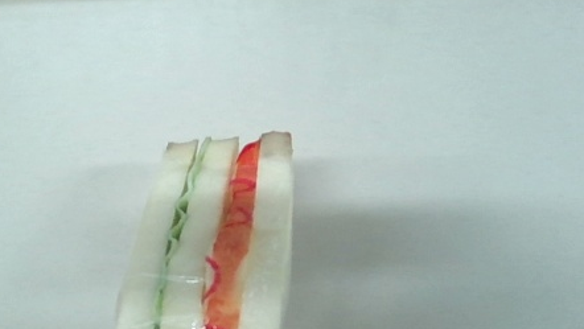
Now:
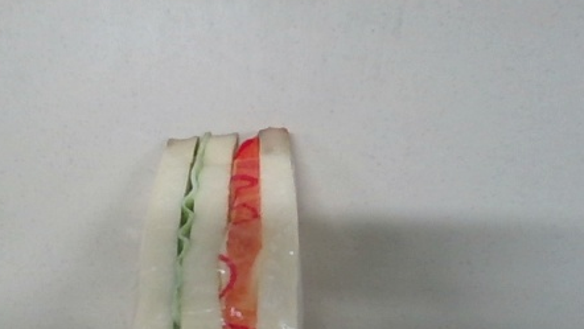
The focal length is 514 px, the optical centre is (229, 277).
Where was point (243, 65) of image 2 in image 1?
[271, 57]
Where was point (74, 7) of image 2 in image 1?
[130, 19]
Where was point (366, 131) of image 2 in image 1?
[372, 103]
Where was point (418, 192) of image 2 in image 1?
[416, 148]
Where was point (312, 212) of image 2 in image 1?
[333, 172]
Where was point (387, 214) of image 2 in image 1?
[393, 169]
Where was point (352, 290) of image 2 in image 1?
[369, 233]
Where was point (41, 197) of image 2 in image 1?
[109, 178]
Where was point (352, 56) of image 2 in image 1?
[357, 43]
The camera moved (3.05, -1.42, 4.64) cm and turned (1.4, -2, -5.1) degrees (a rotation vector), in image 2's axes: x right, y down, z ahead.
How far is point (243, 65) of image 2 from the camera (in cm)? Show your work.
Match in image 1: (271, 57)
Lens distortion: small
With the camera's turn undone = (271, 57) rotated by (-1.4, 2, 5.1) degrees = (307, 76)
Shift in x = 307 - 243 = 64 px
Pixels from centre = 307 - 229 = 78 px
Depth = (focal length · move right - pixels from centre · move ahead) / shift = (514 · 3.05 - 78 · 4.64) / 64 = (1567.7 - 361.92) / 64 = 1205.78 / 64 = 18.8 cm
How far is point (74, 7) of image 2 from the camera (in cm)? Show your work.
Match in image 1: (130, 19)
Lens distortion: small
With the camera's turn undone = (130, 19) rotated by (-1.4, 2, 5.1) degrees = (172, 29)
Shift in x = 172 - 74 = 98 px
Pixels from centre = 172 - 229 = -57 px
Depth = (focal length · move right - pixels from centre · move ahead) / shift = (514 · 3.05 - (-57) · 4.64) / 98 = (1567.7 - (-264.48)) / 98 = 1832.18 / 98 = 18.7 cm
